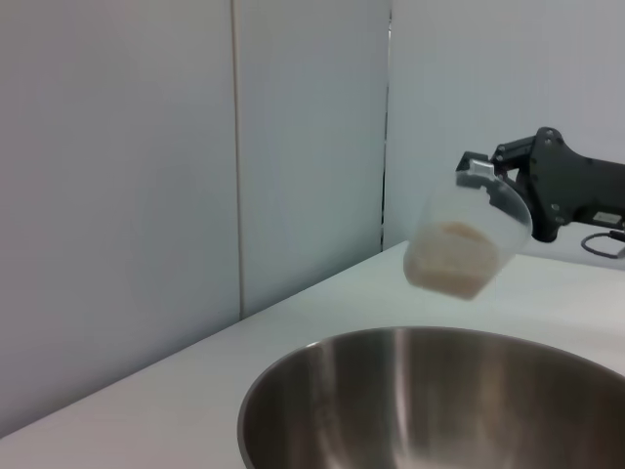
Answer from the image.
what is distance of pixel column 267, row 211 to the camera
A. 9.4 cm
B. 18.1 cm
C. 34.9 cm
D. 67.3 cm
D.
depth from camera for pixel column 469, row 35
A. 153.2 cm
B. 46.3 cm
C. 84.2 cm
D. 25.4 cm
C.
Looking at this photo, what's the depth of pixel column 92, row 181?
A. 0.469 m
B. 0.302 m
A.
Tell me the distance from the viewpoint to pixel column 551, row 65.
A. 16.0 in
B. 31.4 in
B.
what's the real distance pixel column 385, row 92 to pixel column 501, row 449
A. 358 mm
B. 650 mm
B.
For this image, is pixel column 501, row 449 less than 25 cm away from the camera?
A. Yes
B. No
B.
